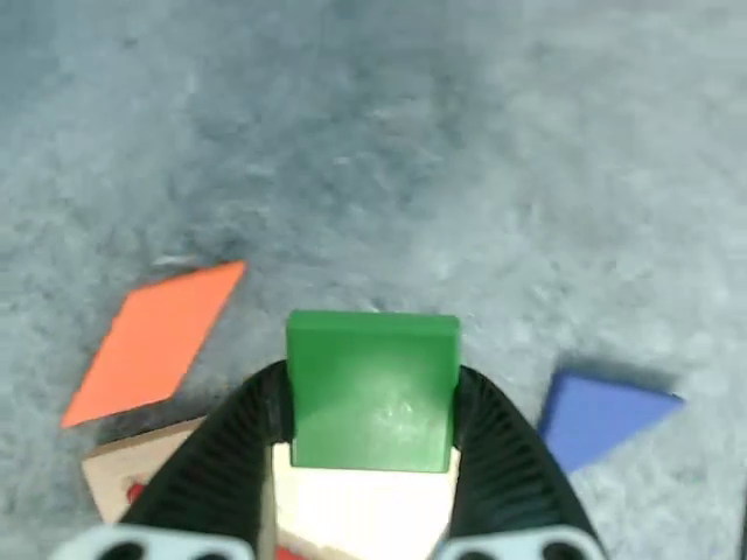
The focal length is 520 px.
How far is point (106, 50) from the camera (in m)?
0.153
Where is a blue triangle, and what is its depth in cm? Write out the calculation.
Pixel: (600, 413)
Edges: (584, 374), (624, 439)
Apparent span = sqrt((624 - 584)^2 + (439 - 374)^2) = 76 px
Physical span ≈ 2.8 cm
Depth = focal length * physical span / apparent span = 520 * 2.8 / 76 = 19.2 cm
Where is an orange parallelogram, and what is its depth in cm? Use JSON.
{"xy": [153, 341], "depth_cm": 16.0}
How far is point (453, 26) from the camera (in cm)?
16.2
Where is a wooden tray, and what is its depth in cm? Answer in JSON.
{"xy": [114, 476], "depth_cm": 16.7}
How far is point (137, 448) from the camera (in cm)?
16.5
